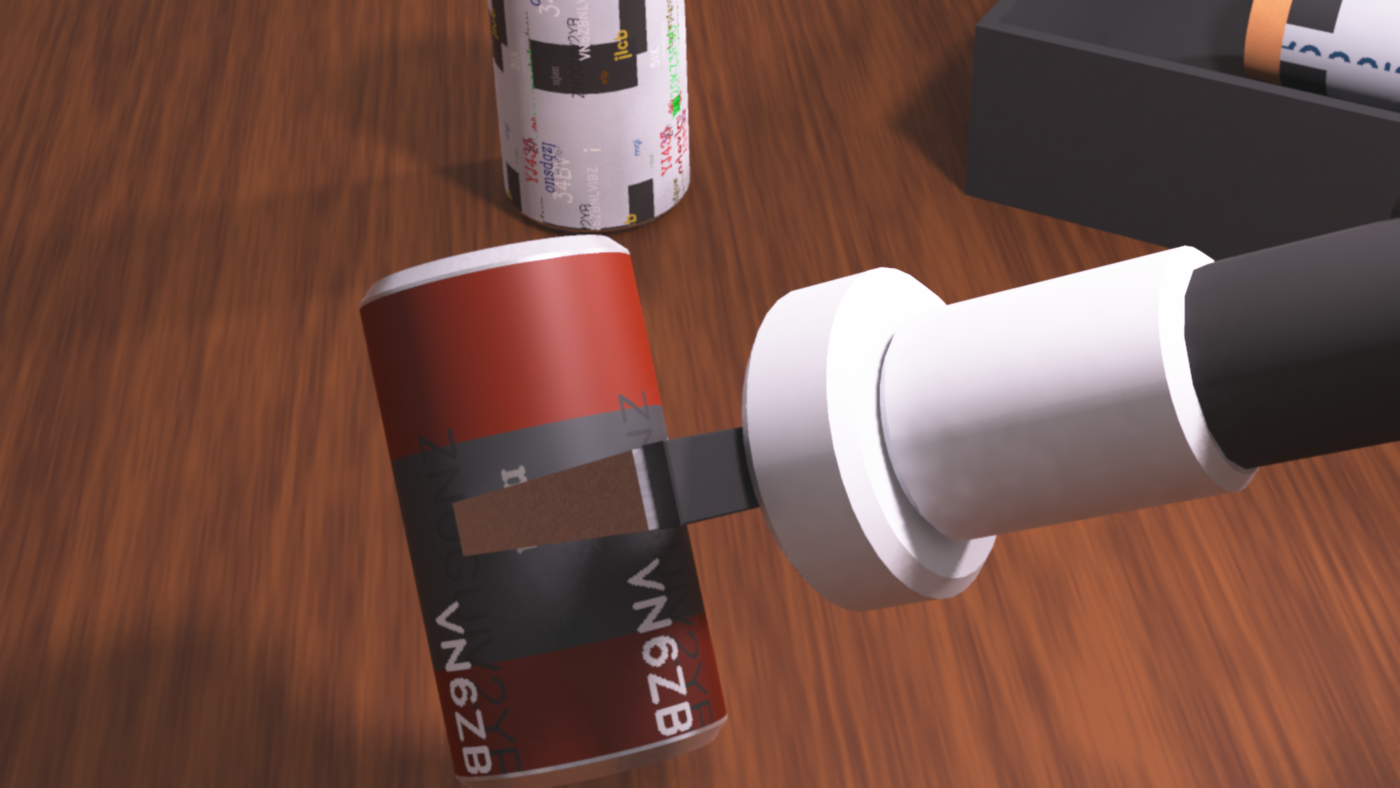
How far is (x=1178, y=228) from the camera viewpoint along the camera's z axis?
81.4 centimetres

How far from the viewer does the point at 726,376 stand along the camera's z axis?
76.3cm

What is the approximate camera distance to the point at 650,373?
50.8 cm

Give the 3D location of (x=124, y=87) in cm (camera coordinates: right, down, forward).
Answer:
(-25.2, -13.4, 94.0)

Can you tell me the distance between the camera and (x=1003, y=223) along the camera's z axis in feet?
2.748

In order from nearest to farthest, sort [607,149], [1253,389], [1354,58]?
[1253,389] → [607,149] → [1354,58]

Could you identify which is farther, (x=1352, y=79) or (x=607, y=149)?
(x=1352, y=79)

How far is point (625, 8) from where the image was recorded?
0.778 m

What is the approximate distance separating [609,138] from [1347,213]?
27.1 cm

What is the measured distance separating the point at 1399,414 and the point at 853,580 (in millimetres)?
114

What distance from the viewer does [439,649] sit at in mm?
497

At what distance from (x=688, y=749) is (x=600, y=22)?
35.9cm

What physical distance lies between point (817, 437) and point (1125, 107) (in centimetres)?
40.7

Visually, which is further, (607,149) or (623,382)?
(607,149)

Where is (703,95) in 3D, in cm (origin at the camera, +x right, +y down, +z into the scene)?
(0.2, -12.8, 92.3)

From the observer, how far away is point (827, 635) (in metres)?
0.657

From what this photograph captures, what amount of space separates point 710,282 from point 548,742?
0.353m

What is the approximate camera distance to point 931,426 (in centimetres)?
42.8

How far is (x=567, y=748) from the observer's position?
18.86 inches

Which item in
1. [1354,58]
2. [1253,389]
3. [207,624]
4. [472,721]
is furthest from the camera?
[1354,58]

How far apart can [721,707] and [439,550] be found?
0.250 feet

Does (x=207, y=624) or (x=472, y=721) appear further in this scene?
(x=207, y=624)

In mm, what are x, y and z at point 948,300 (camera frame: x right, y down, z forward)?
(92, -35, 797)
